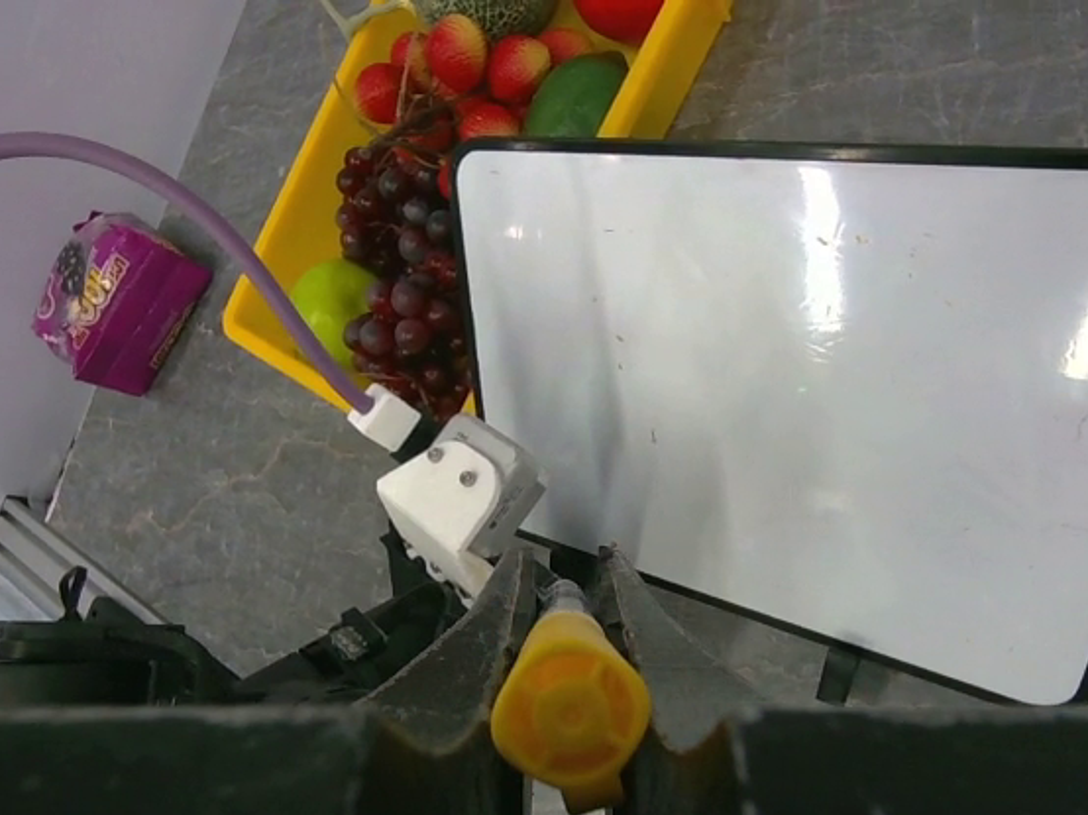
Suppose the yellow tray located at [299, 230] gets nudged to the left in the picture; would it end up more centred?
no

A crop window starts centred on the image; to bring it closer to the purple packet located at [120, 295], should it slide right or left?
left

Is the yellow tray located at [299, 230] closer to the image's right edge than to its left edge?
no

